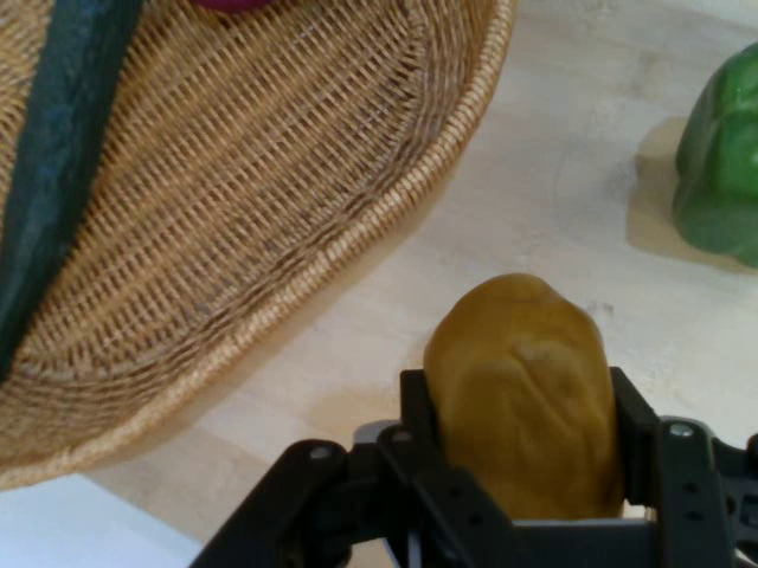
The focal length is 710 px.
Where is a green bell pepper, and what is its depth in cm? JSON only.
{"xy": [717, 156], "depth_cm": 24.5}
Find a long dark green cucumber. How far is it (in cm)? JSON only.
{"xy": [90, 32], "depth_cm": 31.7}
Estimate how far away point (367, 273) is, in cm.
34.6
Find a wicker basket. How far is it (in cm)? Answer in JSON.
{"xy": [277, 133], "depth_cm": 34.7}
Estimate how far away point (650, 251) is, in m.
0.32
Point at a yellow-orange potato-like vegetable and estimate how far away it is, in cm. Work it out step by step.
Position in the image: (514, 360)
Endpoints: (438, 420), (610, 385)
Size in pixels = √((610 - 438)² + (420 - 385)²) = 176 px
True size ≈ 3.8 cm
Distance from the camera = focal length × true size / size in pixels = 710 × 3.8 / 176 = 15.3 cm
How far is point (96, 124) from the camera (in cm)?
33.5
